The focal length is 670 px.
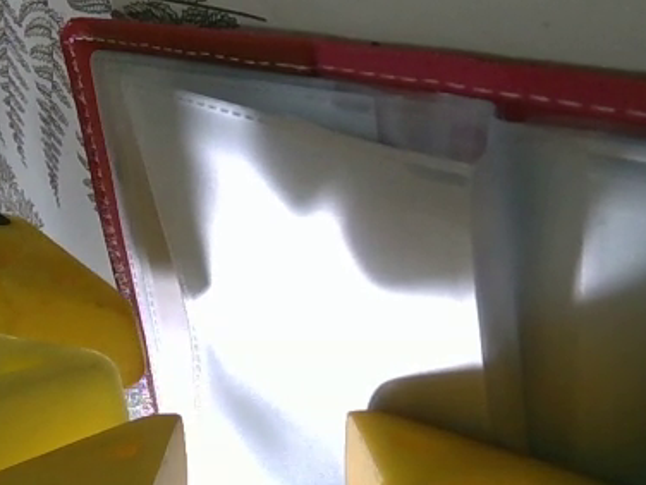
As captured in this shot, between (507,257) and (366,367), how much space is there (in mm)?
29

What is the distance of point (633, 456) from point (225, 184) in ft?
0.20

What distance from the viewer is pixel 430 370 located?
0.281 feet

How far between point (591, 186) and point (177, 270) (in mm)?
76

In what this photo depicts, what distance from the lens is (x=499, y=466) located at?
0.08 meters

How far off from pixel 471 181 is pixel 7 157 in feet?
0.50

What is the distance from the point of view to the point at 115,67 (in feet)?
0.36

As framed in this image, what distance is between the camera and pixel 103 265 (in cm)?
15.9

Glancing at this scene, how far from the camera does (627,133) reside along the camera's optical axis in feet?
0.20

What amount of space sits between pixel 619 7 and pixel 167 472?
0.07 meters

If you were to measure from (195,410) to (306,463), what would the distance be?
29 millimetres

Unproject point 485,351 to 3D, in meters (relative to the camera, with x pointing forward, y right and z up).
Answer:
(0.079, 0.018, -0.012)

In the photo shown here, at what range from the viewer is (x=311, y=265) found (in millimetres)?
92

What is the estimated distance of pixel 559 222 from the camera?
67 millimetres

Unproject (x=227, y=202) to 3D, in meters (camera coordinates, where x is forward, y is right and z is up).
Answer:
(0.099, -0.014, 0.006)

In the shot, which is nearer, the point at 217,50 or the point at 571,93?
the point at 571,93

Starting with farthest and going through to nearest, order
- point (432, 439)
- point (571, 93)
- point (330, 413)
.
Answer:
point (330, 413)
point (432, 439)
point (571, 93)

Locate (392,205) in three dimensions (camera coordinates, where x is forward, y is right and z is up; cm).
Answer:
(7.8, 0.8, 0.4)

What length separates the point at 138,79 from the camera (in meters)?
0.10

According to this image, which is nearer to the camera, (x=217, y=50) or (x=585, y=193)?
(x=585, y=193)

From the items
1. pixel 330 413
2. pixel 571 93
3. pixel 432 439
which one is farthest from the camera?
pixel 330 413

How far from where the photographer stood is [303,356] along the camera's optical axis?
4.01 inches
